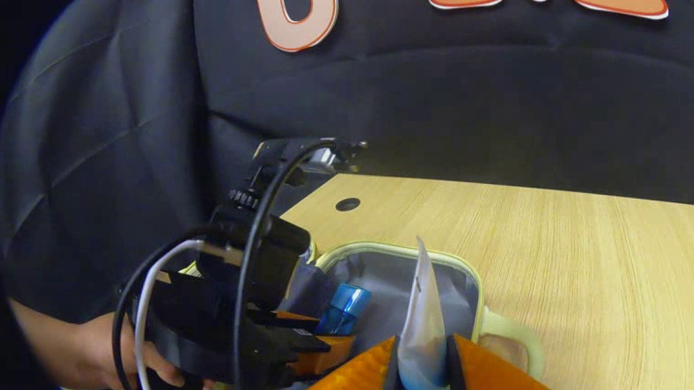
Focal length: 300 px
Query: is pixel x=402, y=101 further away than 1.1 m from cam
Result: No
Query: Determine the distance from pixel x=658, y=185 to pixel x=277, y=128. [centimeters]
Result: About 86 cm.
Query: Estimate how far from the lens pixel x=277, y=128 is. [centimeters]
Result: The depth is 75 cm.
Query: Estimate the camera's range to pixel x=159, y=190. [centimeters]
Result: Looks like 73 cm.
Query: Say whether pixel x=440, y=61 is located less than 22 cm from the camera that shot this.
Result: No
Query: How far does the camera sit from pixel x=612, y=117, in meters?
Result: Around 0.33 m.
